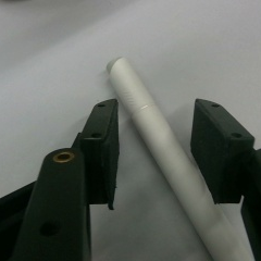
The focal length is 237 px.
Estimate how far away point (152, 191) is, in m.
0.102
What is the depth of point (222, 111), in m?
0.085
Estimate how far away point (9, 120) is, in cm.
11.3
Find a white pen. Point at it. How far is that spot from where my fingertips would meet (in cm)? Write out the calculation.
Where the fingertips would meet: pixel (150, 120), depth: about 10.8 cm
White pen: pixel (166, 158), depth: about 9.7 cm
Ahead = object depth - fingertip depth = 9.7 - 10.8 = -1.1 cm
Right of the fingertips: about 0.6 cm
Down from the fingertips: about 1.6 cm
Distance = sqrt(ahead^2 + right^2 + down^2) = sqrt((-1.1)^2 + 0.6^2 + 1.6^2) = 2.0 cm
